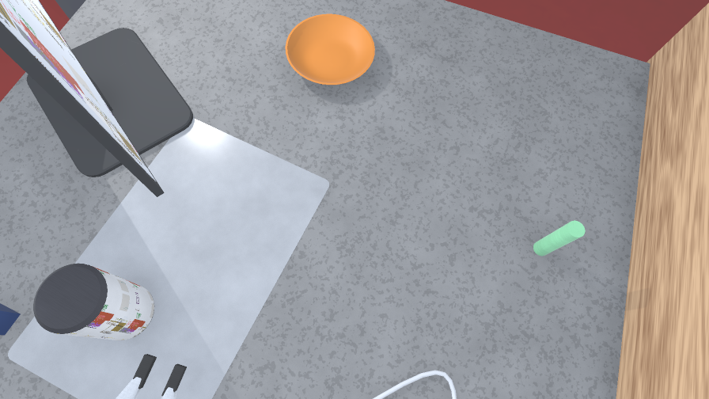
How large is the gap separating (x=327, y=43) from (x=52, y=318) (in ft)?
1.70

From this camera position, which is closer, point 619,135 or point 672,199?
point 672,199

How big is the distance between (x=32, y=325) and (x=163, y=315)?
5.96 inches

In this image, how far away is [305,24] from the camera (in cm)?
65.1

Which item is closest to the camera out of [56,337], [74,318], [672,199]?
[74,318]

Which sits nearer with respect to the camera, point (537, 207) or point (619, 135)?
point (537, 207)

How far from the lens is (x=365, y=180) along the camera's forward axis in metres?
0.58

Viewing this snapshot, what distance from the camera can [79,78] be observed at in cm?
36.7

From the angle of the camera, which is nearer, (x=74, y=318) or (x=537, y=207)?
(x=74, y=318)

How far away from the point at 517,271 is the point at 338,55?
42.2 centimetres

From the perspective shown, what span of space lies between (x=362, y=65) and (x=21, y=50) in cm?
47.6

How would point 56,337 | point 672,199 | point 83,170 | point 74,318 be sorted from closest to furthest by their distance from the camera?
point 74,318, point 56,337, point 672,199, point 83,170

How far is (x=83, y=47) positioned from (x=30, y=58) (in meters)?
0.48

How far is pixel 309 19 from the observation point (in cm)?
65.1

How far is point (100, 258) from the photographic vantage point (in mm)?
522

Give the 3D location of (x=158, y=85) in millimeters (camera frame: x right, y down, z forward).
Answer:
(-292, -170, 611)

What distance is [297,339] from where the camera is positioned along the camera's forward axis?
49.9 centimetres

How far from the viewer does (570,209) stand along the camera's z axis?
1.910ft

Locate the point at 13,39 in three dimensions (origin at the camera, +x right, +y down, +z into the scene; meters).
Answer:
(-0.181, -0.085, 0.218)

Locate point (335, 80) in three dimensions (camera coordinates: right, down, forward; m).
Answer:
(-0.029, -0.184, 0.634)

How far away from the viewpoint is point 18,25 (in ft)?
0.83

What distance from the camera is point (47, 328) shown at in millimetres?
377

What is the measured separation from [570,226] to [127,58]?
66.4 centimetres
